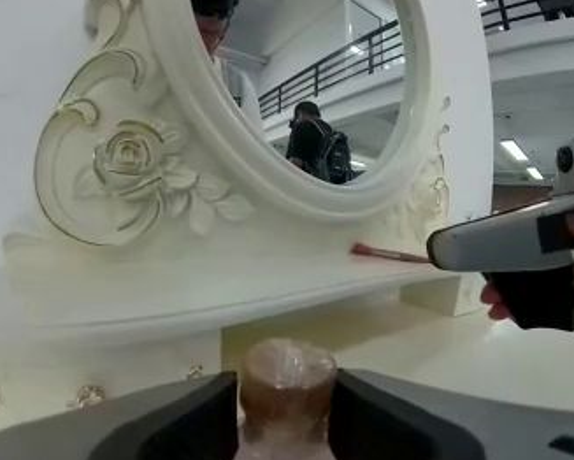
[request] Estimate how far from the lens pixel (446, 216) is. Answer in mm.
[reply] 522 millimeters
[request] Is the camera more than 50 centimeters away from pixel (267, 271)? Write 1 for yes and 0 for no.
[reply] 0
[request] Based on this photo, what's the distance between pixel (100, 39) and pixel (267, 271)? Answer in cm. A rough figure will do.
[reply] 29 centimeters
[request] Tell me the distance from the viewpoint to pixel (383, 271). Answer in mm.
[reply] 290 millimeters
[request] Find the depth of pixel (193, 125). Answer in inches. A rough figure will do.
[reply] 9 inches
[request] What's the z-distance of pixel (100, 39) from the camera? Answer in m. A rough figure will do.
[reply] 0.18 meters
